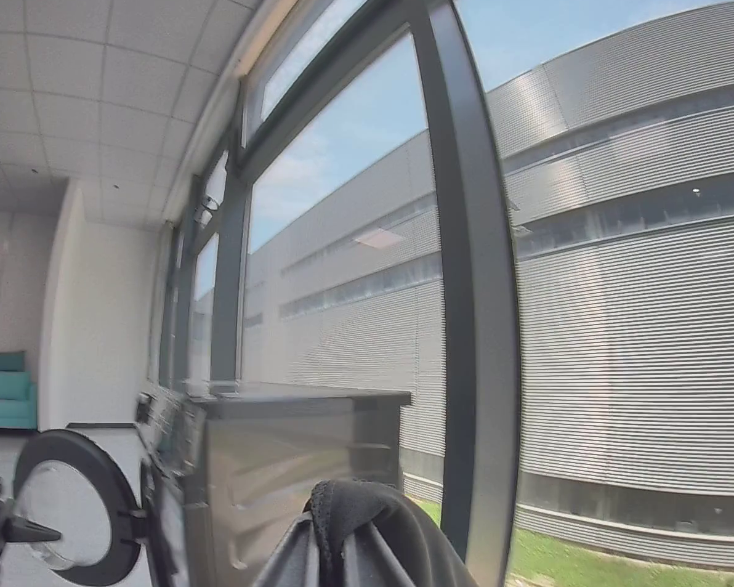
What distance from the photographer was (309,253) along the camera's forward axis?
1.223m

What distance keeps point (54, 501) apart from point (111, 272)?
4271 millimetres

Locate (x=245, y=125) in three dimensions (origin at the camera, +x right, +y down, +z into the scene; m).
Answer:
(-0.774, -1.139, 1.955)

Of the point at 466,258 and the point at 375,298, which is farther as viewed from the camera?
the point at 375,298

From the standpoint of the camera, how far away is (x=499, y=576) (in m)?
0.445

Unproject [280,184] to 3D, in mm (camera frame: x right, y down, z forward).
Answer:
(-426, -562, 1576)

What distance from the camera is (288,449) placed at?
381mm

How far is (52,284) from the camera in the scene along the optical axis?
251.6 centimetres

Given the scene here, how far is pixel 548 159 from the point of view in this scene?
0.575 m

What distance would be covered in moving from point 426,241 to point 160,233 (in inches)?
183.48

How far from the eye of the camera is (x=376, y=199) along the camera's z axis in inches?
37.61

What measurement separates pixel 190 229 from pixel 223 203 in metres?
1.541

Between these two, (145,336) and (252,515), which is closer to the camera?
(252,515)

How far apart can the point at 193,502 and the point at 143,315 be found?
4597mm

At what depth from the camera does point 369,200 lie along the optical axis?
3.226ft

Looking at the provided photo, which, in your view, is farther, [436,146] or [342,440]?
[436,146]

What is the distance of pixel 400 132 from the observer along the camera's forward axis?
3.026ft

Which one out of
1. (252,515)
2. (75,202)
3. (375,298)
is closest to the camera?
(252,515)

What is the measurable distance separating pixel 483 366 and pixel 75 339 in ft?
15.726

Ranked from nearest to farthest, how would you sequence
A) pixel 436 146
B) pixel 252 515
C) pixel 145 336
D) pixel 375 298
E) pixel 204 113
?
pixel 252 515, pixel 436 146, pixel 375 298, pixel 204 113, pixel 145 336

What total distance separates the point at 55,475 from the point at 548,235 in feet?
4.188

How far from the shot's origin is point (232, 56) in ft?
6.065

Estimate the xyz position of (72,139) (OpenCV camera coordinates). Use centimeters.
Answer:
(-269.7, -160.5, 219.7)
